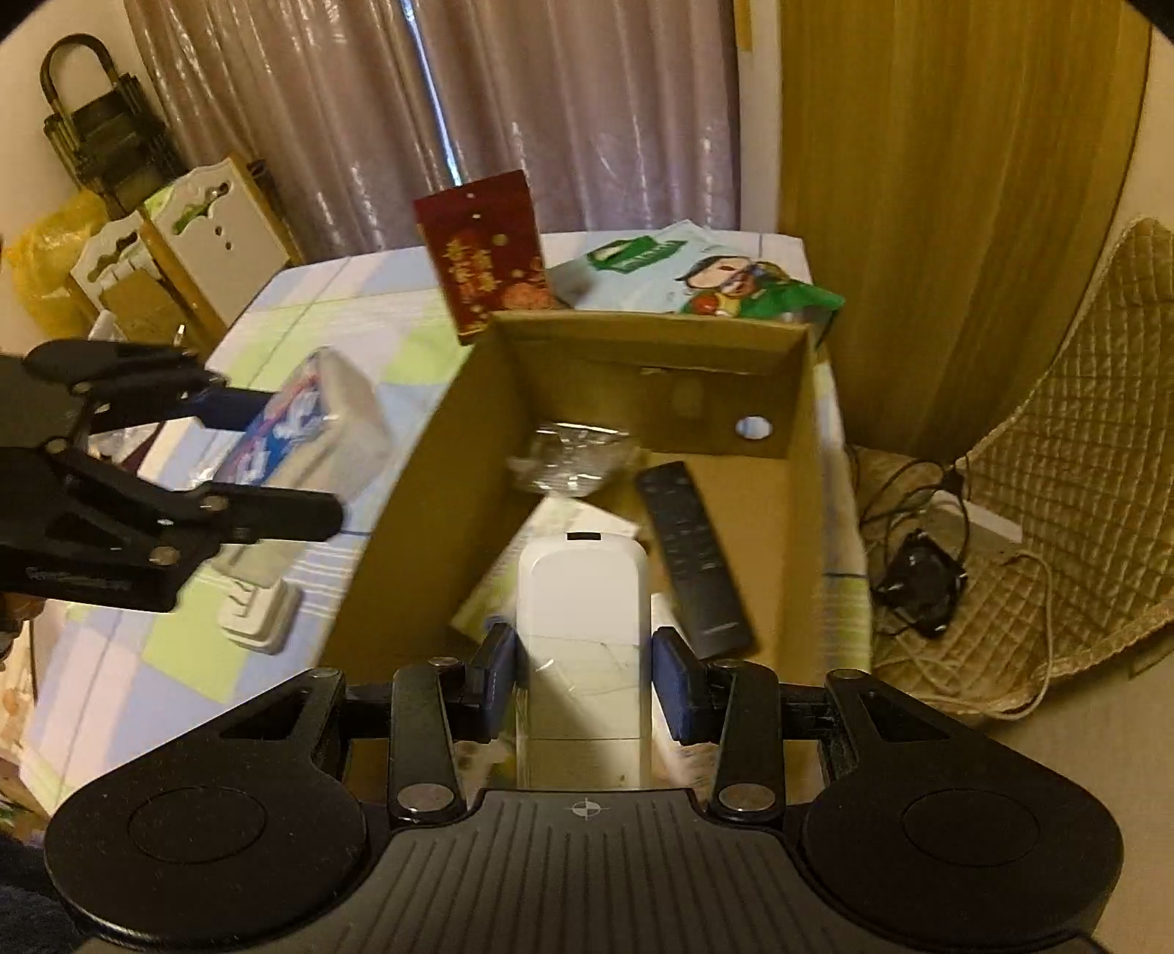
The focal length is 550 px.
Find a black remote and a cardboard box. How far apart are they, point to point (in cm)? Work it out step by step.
Black remote: pixel (711, 610), depth ≈ 32.6 cm
Cardboard box: pixel (679, 382), depth ≈ 35.8 cm
Offset in the image plane ≈ 14.7 cm
Depth offset = 35.8 - 32.6 = 3.2 cm
Total distance = sqrt(offset in the image plane^2 + depth offset^2) = sqrt(14.7^2 + 3.2^2) = 15.0 cm
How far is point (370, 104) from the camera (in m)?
1.173
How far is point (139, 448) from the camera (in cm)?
93.0
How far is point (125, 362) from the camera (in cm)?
16.7
